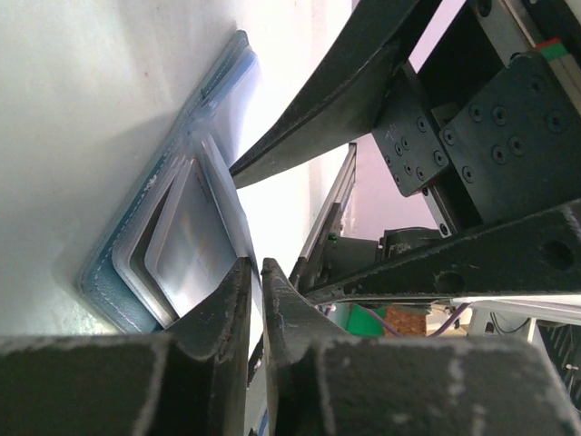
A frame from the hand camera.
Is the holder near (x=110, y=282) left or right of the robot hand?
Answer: Left.
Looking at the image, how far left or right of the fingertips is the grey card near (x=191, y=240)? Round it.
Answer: Left by 0.03 m.
